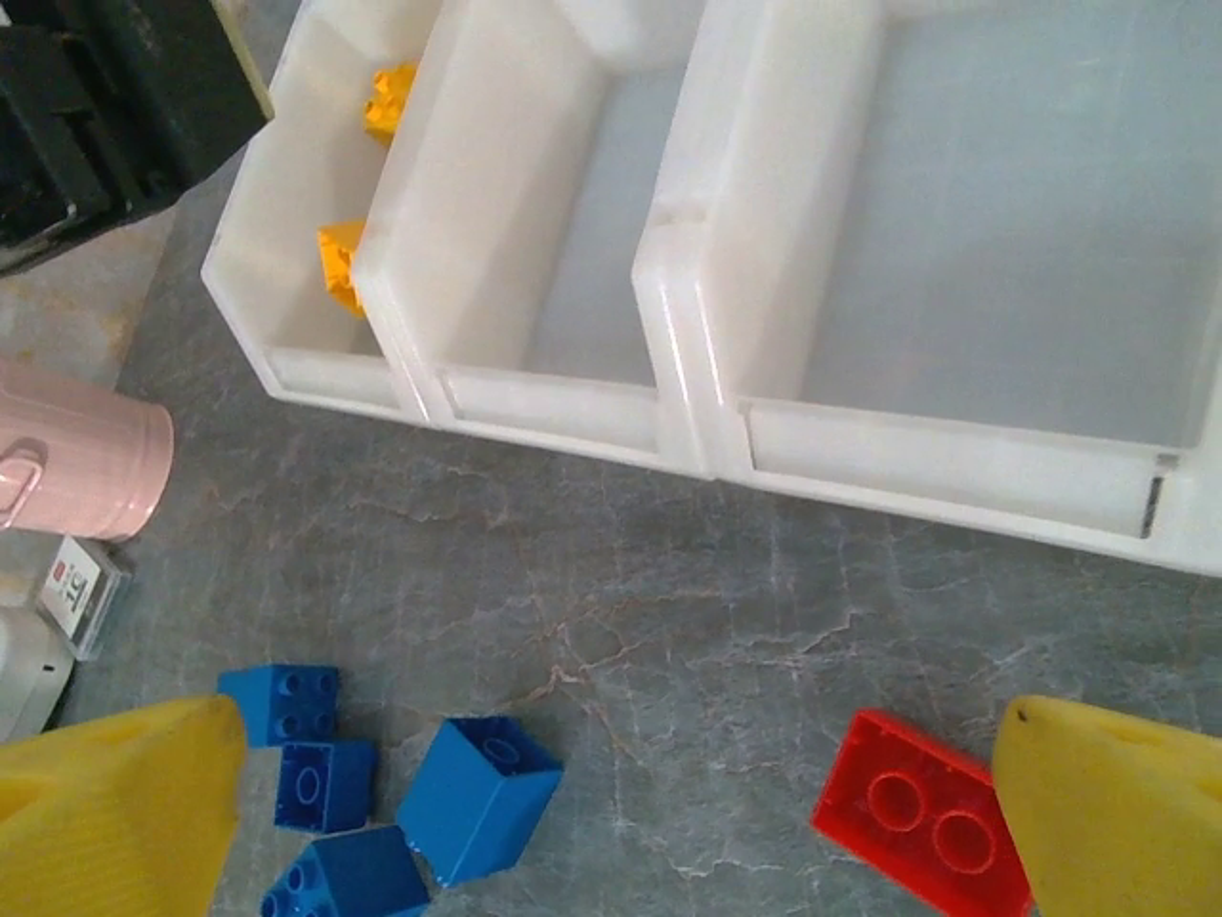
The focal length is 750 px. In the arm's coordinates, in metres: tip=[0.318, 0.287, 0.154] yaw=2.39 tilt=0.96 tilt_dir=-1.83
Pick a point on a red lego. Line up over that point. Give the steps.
Red lego: at (917, 812)
Spot straight below the gripper: (879, 728)
Offset right in the image ≈ 0.006 m
Offset up in the image ≈ -0.019 m
Image right, in the arm's axes = (cos(yaw), sin(yaw)) = (cos(2.39), sin(2.39)) = (-0.731, 0.683)
Image up, in the arm's axes = (-sin(yaw), cos(yaw)) = (-0.683, -0.731)
Move = offset right * image right + offset up * image up = 0.006 * (-0.731, 0.683) + (-0.019) * (-0.683, -0.731) = (0.009, 0.018) m
New position = tip + move = (0.318, 0.287) + (0.009, 0.018) = (0.327, 0.305) m
Length of the move = sqrt(0.009^2 + 0.018^2) = 0.02012 m
Already lined up (within 0.02 m)? 0.02012 >= 0.02, so no
